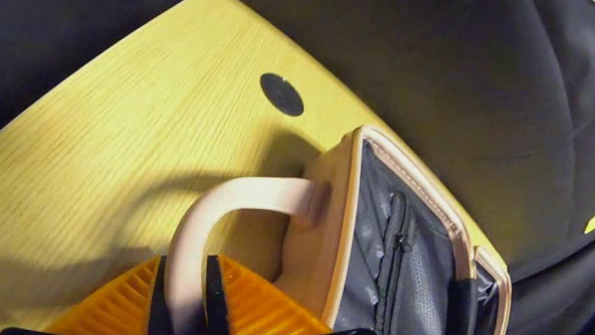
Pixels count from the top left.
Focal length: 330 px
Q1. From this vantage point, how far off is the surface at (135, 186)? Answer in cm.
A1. 17.3 centimetres

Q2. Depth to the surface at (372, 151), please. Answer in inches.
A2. 9.8 inches

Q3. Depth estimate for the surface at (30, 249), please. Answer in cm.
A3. 11.3 centimetres

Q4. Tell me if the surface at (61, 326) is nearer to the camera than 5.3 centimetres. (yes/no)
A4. No

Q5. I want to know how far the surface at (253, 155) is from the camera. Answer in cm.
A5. 25.0 centimetres

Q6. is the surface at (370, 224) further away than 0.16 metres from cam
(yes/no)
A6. Yes

